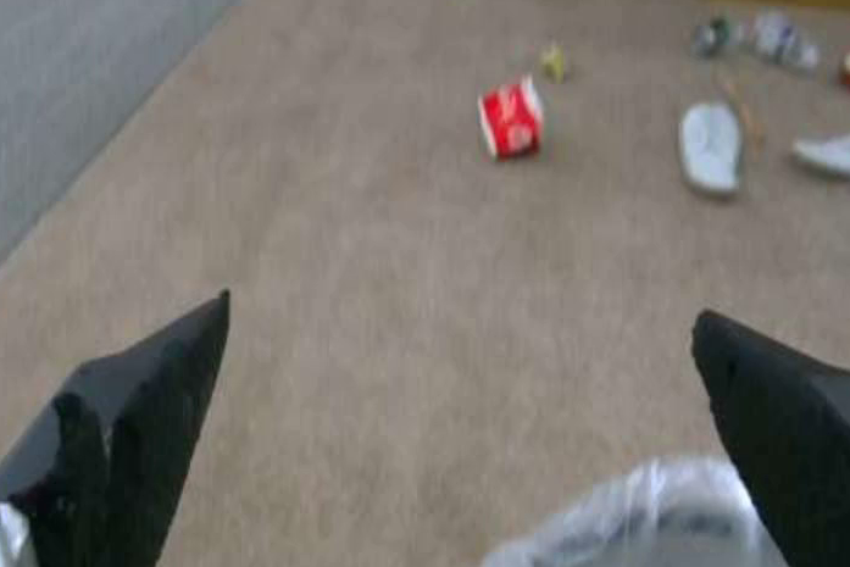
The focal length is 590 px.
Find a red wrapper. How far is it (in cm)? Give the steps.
Location: (509, 110)
Endpoints: (483, 132), (542, 109)
Span in the image = sqrt((542 - 483)^2 + (132 - 109)^2) = 63 px
Real span ≈ 10.2 cm
Depth = focal length * real span / span in the image = 590 * 10.2 / 63 = 95.5 cm
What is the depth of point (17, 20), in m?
1.319
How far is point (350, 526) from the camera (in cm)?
56.0
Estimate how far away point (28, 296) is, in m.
0.740
